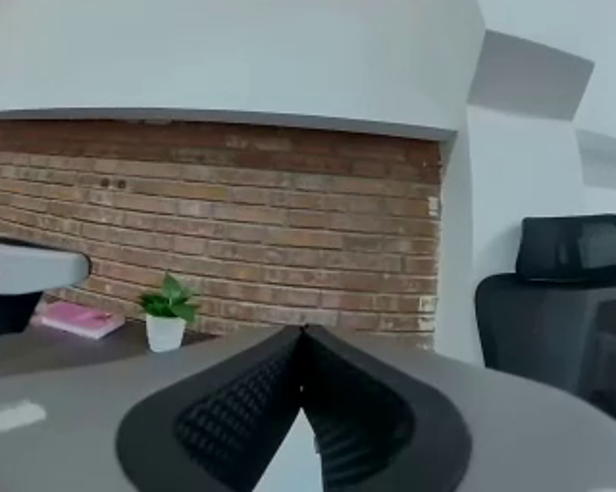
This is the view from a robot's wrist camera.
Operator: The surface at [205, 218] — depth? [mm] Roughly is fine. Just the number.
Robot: 875
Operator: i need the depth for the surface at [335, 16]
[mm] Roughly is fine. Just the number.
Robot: 731
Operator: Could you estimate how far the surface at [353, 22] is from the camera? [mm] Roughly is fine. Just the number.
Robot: 730
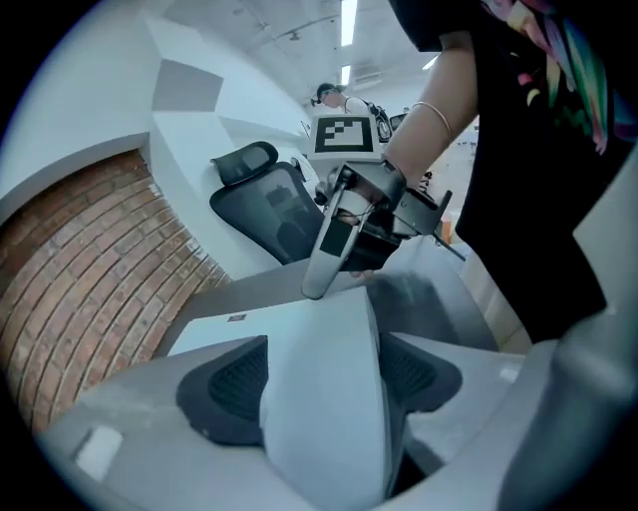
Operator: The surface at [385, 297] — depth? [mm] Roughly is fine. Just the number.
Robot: 183
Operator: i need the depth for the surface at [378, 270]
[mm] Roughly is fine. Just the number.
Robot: 223
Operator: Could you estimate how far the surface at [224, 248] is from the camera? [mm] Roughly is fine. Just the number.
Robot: 582
